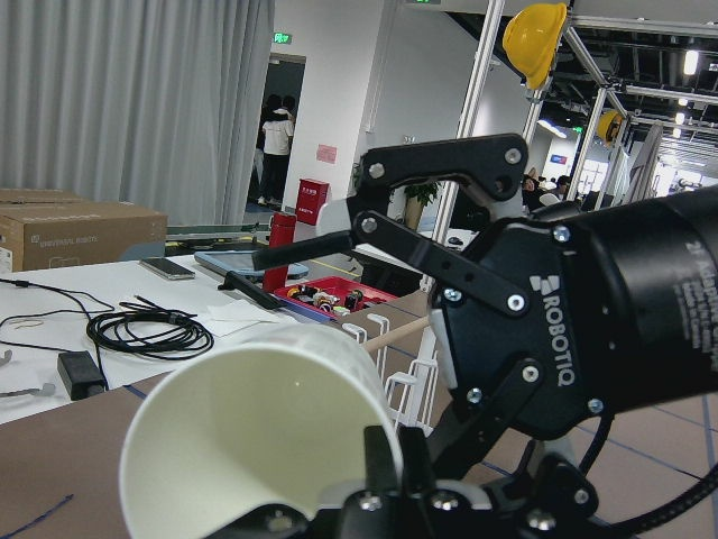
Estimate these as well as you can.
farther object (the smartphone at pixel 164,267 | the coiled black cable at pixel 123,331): smartphone
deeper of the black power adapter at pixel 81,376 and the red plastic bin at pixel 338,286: red plastic bin
